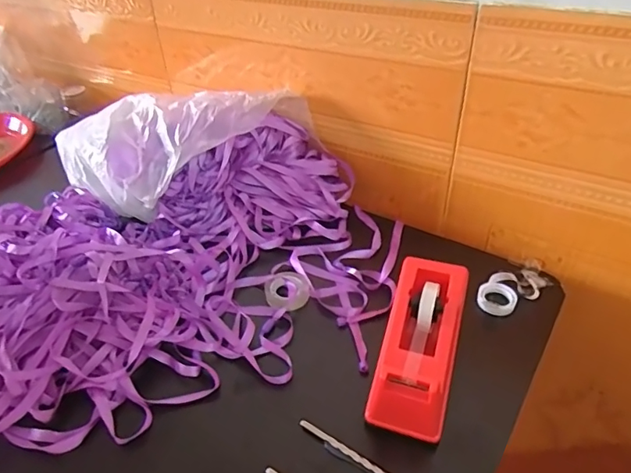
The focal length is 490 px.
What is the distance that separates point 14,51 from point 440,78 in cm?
94.5

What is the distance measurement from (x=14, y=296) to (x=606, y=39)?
624 millimetres

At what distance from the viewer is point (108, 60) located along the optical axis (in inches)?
49.37

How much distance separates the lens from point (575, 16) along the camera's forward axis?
1.460 feet

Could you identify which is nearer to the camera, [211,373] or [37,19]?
[211,373]

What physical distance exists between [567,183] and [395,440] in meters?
0.32

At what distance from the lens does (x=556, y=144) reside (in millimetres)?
517

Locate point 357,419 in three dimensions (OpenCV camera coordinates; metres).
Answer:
(0.036, 0.163, 0.442)

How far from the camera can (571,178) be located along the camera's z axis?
20.97 inches

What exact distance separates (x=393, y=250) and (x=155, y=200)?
0.30m

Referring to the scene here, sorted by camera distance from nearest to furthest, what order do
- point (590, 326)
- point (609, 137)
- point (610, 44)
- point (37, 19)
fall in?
point (610, 44)
point (609, 137)
point (590, 326)
point (37, 19)

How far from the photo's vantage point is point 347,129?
2.096 feet

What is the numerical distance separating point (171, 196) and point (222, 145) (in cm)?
9.4

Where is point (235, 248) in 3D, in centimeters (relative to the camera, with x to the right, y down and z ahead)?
(-9.8, 1.5, 59.8)

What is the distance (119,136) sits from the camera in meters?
0.62

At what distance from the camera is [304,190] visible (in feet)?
2.10

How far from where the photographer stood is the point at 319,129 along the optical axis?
2.147 ft

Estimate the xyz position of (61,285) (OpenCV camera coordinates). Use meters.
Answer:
(-0.270, 0.052, 0.503)

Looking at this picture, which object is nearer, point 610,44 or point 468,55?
point 610,44

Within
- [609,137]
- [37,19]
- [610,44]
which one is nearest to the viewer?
[610,44]

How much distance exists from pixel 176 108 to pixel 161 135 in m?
0.05

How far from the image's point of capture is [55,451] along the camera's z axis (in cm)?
40.3

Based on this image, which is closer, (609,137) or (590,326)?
(609,137)
